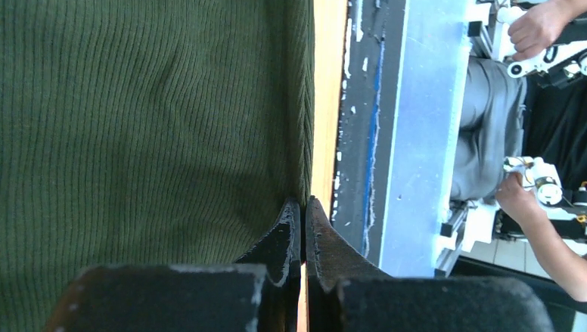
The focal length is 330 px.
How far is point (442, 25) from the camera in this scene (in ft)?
1.576

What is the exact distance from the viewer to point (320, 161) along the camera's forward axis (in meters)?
0.249

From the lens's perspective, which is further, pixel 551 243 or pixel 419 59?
pixel 551 243

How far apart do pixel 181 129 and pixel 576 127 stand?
3.360 feet

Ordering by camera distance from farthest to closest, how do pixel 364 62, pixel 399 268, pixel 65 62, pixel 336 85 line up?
pixel 399 268 > pixel 364 62 > pixel 336 85 > pixel 65 62

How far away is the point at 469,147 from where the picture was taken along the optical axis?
2.629ft

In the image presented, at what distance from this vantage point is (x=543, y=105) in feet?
2.835

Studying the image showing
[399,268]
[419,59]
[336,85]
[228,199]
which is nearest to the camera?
[228,199]

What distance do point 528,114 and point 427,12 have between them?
2.209ft

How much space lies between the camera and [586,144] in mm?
780

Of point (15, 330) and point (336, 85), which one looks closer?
point (15, 330)

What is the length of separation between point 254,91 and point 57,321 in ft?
0.435

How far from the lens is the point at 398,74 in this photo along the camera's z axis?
34.8 cm

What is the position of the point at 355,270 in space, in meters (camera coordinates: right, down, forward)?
(0.014, 0.024, 0.075)

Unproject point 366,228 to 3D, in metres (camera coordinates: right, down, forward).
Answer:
(0.076, 0.065, 0.337)

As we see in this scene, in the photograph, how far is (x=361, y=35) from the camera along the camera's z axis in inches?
10.79

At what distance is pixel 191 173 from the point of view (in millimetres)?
144

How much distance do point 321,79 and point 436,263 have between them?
2.152ft

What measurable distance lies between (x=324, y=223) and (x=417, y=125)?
37.0 cm

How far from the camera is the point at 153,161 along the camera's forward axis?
0.131 meters

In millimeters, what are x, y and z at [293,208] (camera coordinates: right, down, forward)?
(0, 17, 129)

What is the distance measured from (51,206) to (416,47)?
392 millimetres

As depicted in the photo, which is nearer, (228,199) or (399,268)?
(228,199)
